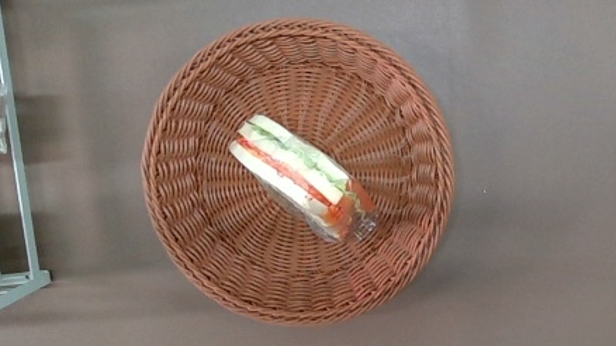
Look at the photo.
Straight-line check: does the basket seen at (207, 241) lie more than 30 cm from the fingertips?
yes
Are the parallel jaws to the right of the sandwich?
yes
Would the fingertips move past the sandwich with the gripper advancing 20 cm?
no
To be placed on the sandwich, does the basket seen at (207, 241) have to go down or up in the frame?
up
